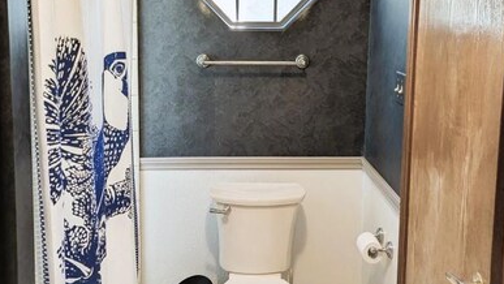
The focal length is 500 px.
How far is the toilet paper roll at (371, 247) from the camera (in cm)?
193.8
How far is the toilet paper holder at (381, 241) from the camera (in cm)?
196.1
